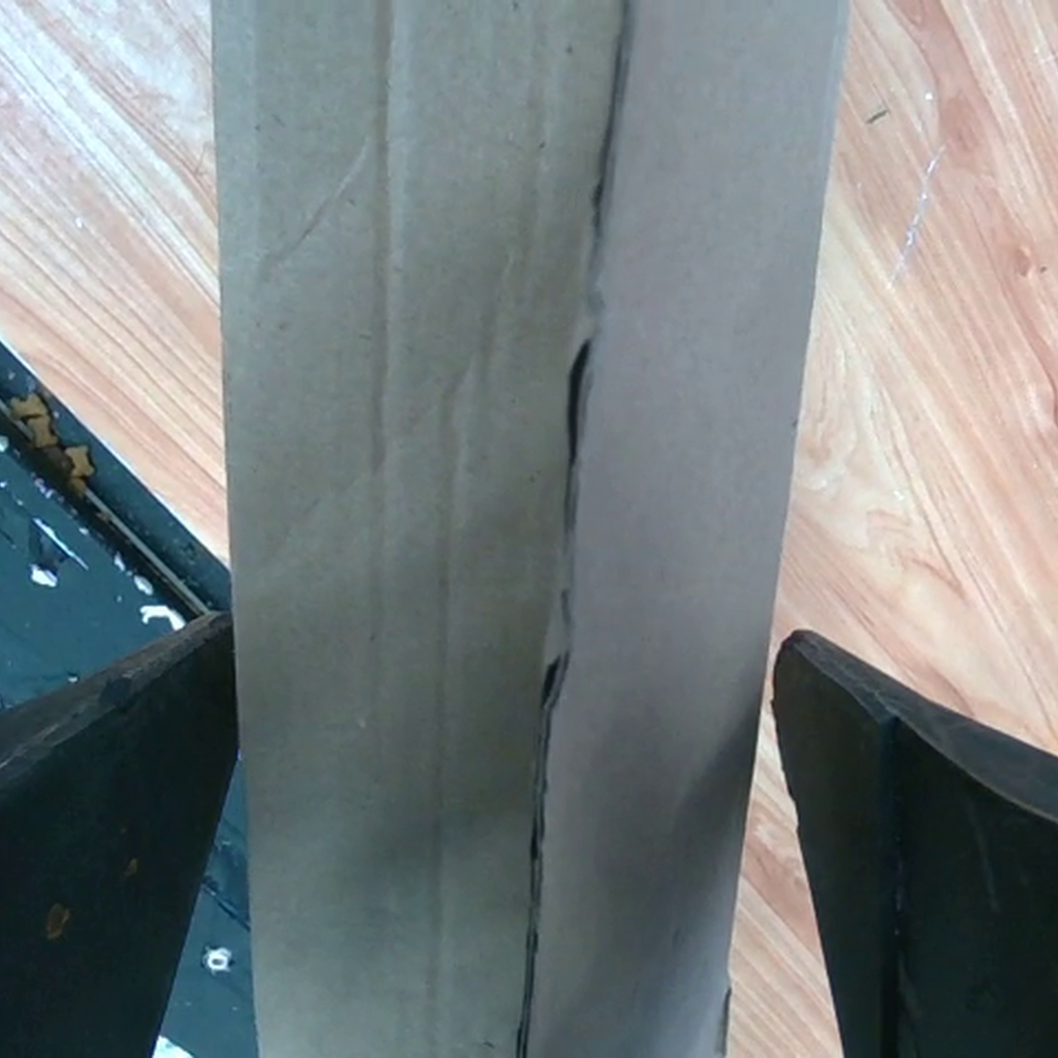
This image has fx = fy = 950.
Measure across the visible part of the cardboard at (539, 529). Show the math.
Actual size ≈ 6.6 cm
Edge pixels: (232, 529), (781, 529)
Size in the image = 781 − 232 = 549 px
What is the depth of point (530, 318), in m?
0.094
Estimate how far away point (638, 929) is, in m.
0.123
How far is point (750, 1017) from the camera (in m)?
0.396
